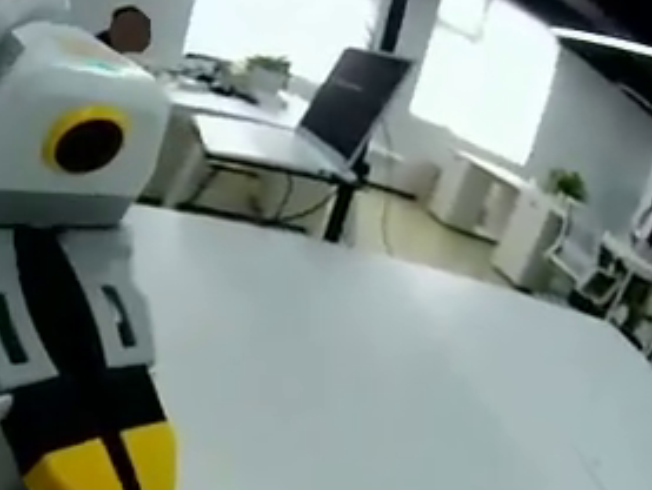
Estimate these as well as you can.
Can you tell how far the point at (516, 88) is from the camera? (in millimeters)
Looking through the camera, the point at (516, 88) is about 4997 mm away.
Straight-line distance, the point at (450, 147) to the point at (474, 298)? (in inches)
The point at (474, 298) lies at a distance from the point at (450, 147) of about 175.1 in.
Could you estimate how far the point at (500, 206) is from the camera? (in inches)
Relative to the camera, the point at (500, 206) sits at a depth of 178.6 in.
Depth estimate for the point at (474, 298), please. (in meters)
The distance between the lens and the point at (474, 298) is 0.871 m.
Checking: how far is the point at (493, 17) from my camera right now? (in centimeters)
The distance from the camera to the point at (493, 17) is 474.1 cm.
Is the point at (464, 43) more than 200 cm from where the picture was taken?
yep
